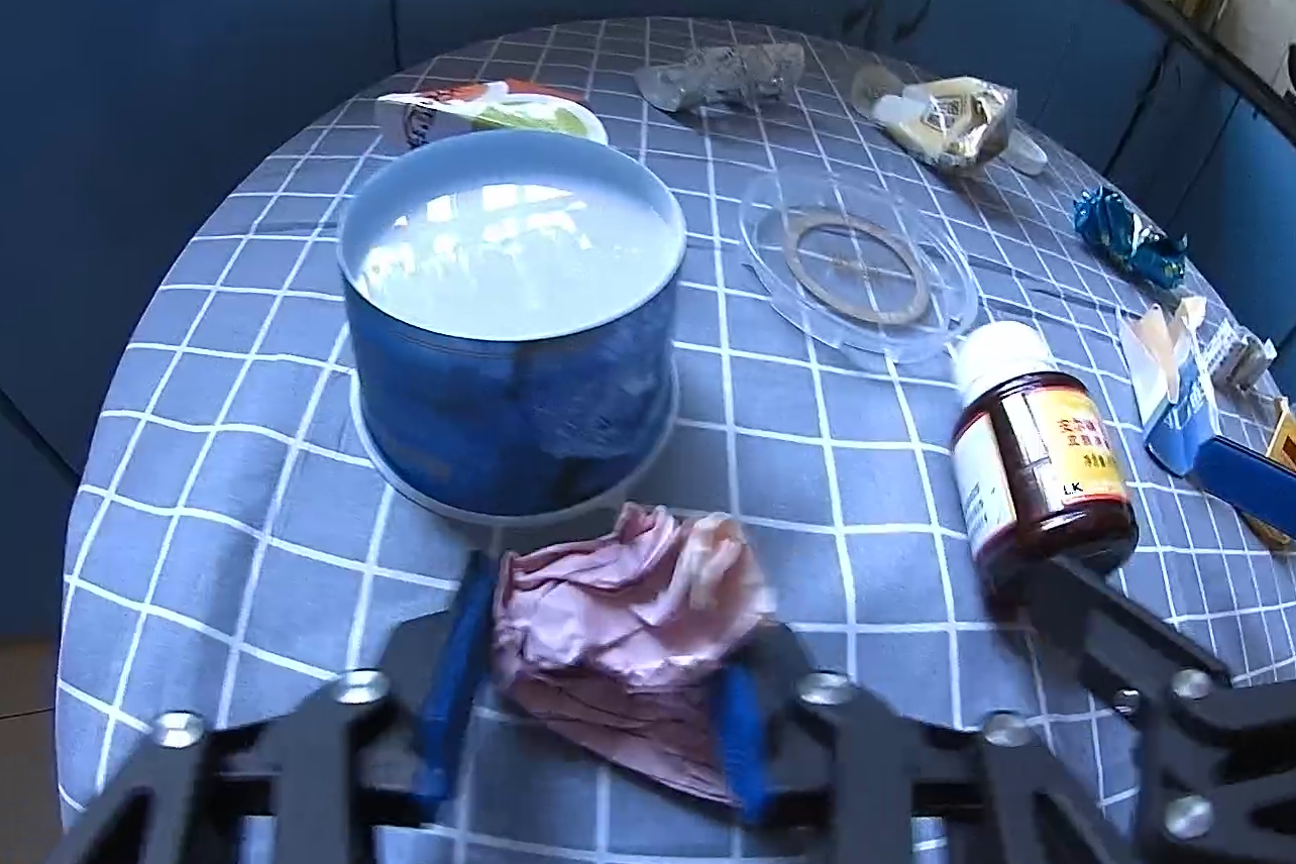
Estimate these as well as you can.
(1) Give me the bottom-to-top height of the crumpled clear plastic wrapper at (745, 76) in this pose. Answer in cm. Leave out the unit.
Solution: 3.2
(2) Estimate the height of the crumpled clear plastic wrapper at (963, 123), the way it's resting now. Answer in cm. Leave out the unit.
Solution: 4.9
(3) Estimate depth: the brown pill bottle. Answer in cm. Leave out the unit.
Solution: 11.7
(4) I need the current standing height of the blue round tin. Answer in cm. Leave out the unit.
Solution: 5.0
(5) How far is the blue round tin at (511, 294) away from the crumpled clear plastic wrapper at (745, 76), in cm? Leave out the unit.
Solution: 20.3
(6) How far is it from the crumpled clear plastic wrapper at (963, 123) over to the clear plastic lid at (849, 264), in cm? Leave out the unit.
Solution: 12.6
